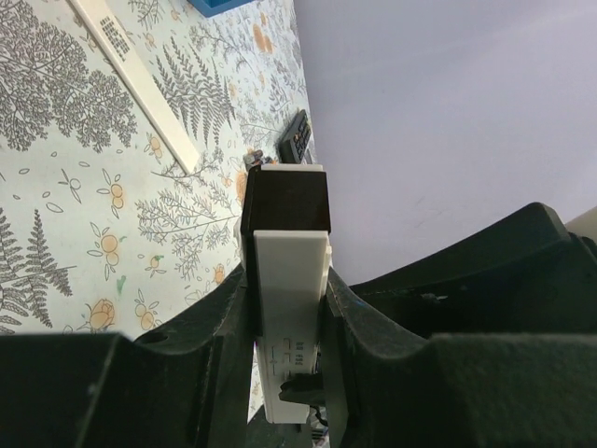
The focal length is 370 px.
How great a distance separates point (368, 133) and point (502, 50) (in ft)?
0.949

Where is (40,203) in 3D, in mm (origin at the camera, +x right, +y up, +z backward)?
(-132, 12, -191)

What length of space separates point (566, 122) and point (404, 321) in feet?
2.322

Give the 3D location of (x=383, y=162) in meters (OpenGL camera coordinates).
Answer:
(0.197, 0.137, -0.778)

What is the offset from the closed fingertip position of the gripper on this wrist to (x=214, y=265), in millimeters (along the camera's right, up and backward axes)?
(-71, -18, -194)

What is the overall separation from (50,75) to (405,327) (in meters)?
0.237

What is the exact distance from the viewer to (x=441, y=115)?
0.734m

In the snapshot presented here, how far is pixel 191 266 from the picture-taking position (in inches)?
12.18

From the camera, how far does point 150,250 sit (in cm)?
26.6

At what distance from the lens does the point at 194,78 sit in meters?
0.355

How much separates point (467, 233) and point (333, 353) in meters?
0.737

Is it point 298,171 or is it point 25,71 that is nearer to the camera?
point 298,171

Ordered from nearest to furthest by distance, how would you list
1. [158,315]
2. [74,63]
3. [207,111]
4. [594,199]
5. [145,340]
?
[145,340] → [74,63] → [158,315] → [207,111] → [594,199]

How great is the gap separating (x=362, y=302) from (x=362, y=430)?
0.039 m

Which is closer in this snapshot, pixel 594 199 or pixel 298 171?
pixel 298 171

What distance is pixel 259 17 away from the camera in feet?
1.829

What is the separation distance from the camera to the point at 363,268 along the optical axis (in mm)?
807

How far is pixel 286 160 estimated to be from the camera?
553 mm

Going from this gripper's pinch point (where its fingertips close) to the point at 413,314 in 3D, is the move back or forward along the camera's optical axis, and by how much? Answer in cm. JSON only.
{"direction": "forward", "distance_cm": 2.1}

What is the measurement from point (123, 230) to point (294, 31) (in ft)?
2.131

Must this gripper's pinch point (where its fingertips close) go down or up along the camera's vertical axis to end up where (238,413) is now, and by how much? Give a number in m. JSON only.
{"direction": "down", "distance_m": 0.028}

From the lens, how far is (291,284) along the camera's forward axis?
10.4 centimetres

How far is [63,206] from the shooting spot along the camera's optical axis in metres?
0.204

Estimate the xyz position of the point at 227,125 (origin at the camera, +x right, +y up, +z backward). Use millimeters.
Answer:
(-71, 113, -406)

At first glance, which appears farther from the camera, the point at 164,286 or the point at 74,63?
the point at 164,286

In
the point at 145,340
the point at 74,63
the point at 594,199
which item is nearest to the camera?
the point at 145,340

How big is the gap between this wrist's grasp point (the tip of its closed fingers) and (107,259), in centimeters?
13.8
